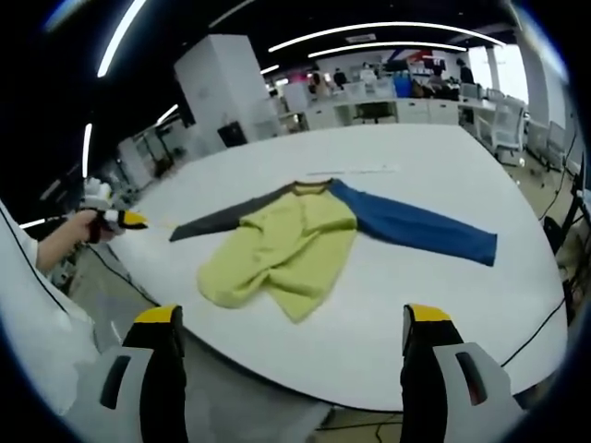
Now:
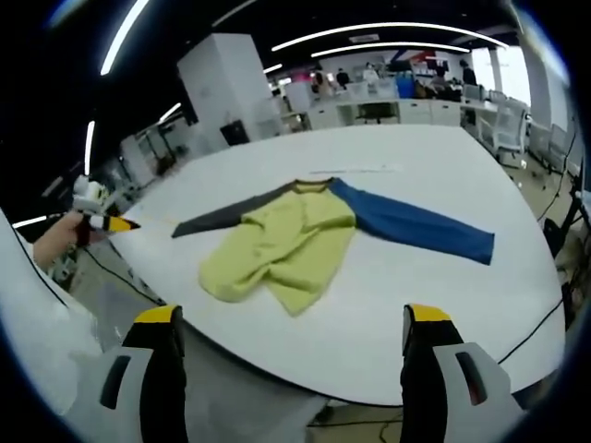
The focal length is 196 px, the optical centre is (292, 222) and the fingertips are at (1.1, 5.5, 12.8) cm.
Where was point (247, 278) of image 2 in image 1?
[247, 283]
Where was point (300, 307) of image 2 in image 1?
[302, 313]
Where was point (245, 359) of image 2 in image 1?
[245, 366]
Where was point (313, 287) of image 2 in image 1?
[314, 292]
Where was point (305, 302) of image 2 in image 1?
[306, 307]
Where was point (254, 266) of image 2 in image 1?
[253, 271]
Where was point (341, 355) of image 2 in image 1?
[343, 361]
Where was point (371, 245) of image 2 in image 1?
[373, 248]
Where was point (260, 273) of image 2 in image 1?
[260, 278]
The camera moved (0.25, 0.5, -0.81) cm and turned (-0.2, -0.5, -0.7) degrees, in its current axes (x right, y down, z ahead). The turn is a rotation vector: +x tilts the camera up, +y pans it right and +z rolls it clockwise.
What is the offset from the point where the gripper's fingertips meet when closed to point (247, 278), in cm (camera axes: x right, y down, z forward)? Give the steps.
Match in image 1: (247, 283)
Lens distortion: small
With the camera's turn undone = (247, 283) rotated by (0.2, 0.5, 0.7) degrees = (248, 282)
Parallax in y = 282 − 278 = 4 px, too small to triangulate
Estimated depth ≈ 34.5 cm
Right of the camera ≈ -8.2 cm
Down from the camera ≈ 10.4 cm
Offset = (right, down, depth) − fingertips = (-8.2, 10.4, 34.5) − (1.1, 5.5, 12.8) = (-9.3, 4.9, 21.7) cm
Between the fingers? no
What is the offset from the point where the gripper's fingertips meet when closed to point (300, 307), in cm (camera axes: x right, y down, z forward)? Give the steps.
Match in image 1: (302, 313)
Lens distortion: small
With the camera's turn undone = (302, 313) rotated by (0.2, 0.5, 0.7) degrees = (303, 312)
Parallax in y = 312 − 307 = 5 px, too small to triangulate
Estimated depth ≈ 28.9 cm
Right of the camera ≈ 1.4 cm
Down from the camera ≈ 13.6 cm
Offset = (right, down, depth) − fingertips = (1.4, 13.6, 28.9) − (1.1, 5.5, 12.8) = (0.3, 8.1, 16.1) cm
Between the fingers? no
